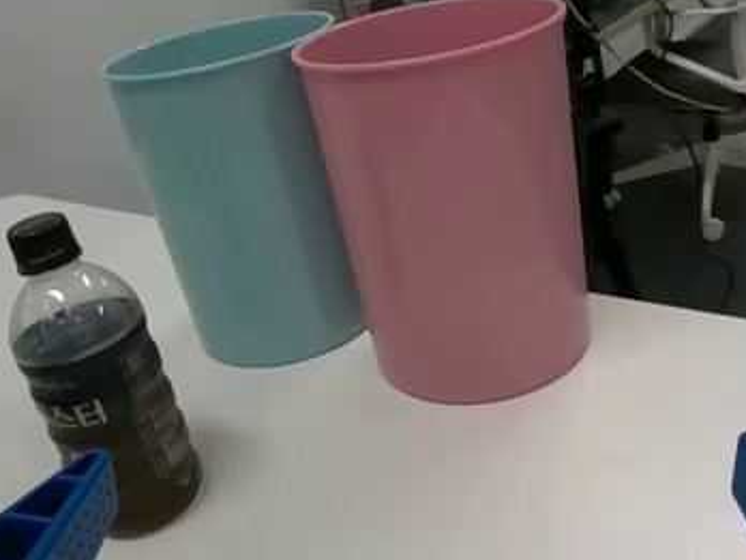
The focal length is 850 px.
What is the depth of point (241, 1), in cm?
201.6
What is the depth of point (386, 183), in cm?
47.2
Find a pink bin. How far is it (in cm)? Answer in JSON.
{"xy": [459, 189], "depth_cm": 46.3}
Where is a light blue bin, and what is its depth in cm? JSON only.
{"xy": [236, 185], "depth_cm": 54.8}
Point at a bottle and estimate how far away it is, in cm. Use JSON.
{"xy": [99, 378], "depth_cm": 42.8}
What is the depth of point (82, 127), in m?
1.731
